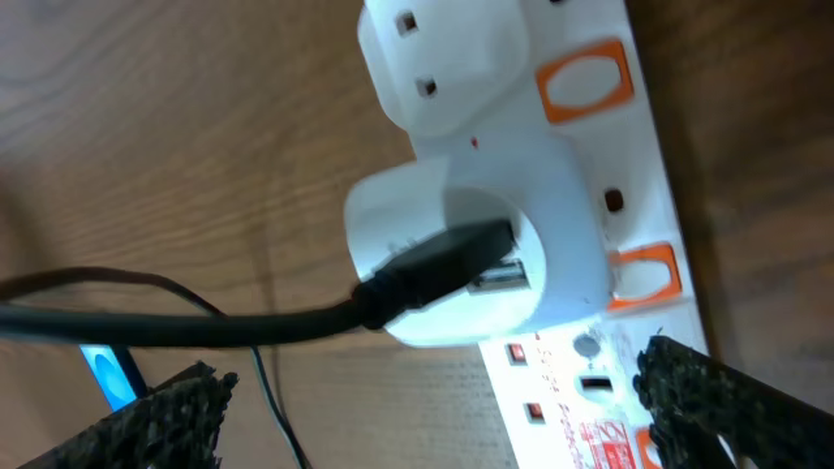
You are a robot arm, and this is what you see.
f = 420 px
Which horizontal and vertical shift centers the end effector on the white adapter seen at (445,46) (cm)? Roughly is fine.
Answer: right: 1 cm and up: 7 cm
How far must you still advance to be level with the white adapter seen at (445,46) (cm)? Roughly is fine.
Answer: 5 cm
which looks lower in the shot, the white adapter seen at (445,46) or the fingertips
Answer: the fingertips
